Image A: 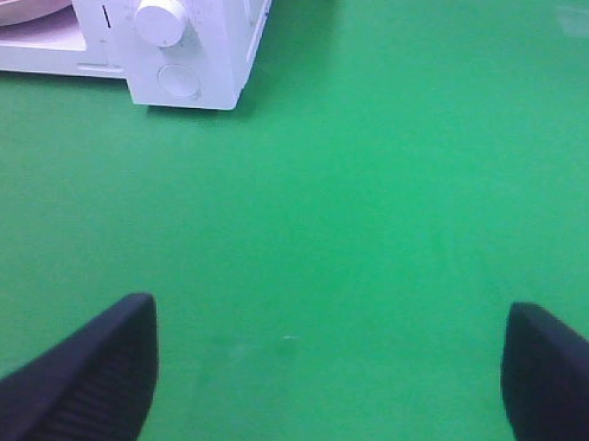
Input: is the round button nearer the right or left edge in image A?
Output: Left
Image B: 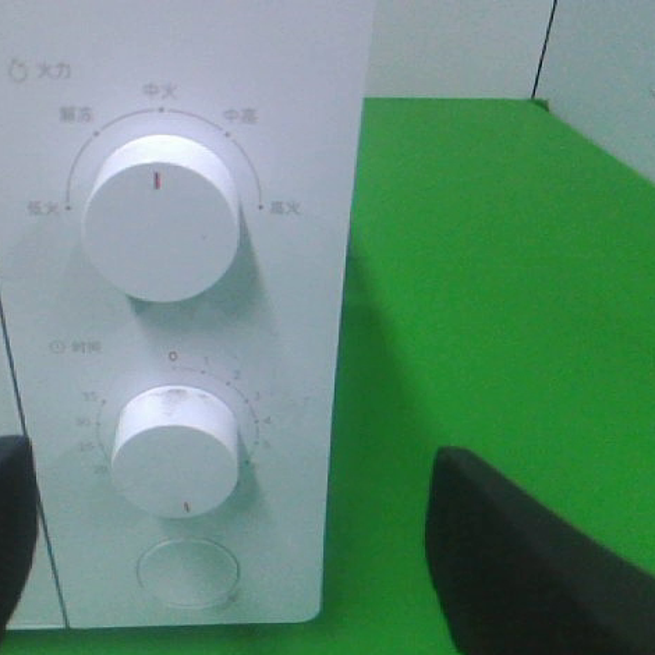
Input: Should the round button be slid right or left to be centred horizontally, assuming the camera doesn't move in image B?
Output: Right
